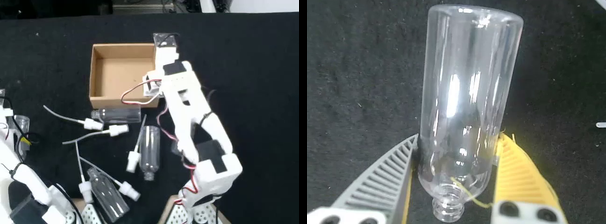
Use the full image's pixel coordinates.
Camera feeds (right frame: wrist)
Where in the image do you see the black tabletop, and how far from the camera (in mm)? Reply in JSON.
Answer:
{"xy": [358, 69], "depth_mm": 165}

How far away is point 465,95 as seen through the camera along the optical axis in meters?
0.104

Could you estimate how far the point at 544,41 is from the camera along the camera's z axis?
0.148m

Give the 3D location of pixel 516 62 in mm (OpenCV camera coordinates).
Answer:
(41, -34, 153)

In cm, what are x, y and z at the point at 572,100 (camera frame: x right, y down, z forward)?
(8.0, -0.8, 15.7)

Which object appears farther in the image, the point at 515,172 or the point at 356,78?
the point at 356,78

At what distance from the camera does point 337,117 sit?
0.177 metres

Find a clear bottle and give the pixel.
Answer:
(469,84)

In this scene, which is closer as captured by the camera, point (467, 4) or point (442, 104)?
point (442, 104)

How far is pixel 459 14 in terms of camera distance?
9.5 cm

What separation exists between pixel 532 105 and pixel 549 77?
23 millimetres

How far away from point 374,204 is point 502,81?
76 millimetres

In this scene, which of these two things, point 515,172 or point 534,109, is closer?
point 515,172

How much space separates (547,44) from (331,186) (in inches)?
8.26

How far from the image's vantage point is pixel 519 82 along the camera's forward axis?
0.513ft

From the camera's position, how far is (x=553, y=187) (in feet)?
0.576

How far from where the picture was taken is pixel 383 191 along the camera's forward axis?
8.7 cm

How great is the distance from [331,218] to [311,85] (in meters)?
0.138

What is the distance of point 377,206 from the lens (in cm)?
8.0
